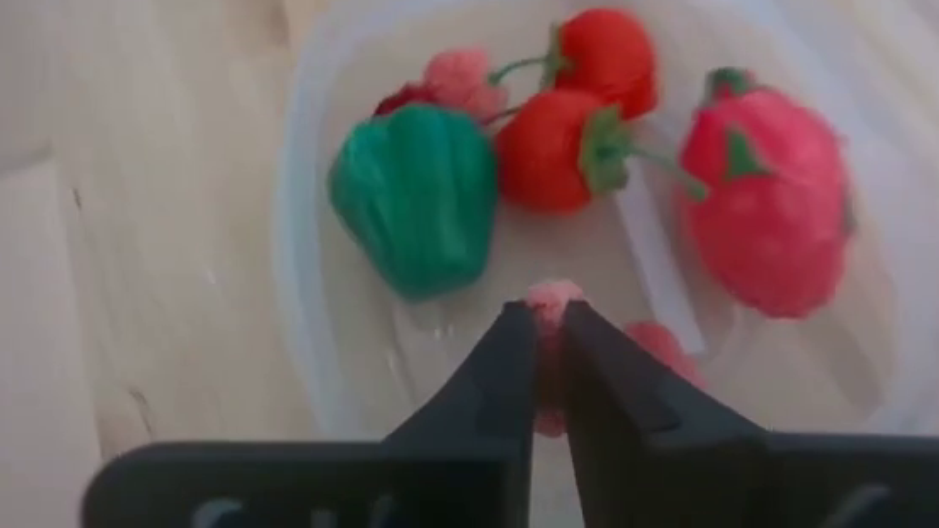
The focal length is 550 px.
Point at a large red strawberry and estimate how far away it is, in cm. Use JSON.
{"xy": [770, 223], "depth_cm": 14.6}
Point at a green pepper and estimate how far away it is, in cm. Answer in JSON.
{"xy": [411, 174], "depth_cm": 14.9}
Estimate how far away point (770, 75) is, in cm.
22.2
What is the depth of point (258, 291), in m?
0.181
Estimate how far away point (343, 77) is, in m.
0.214
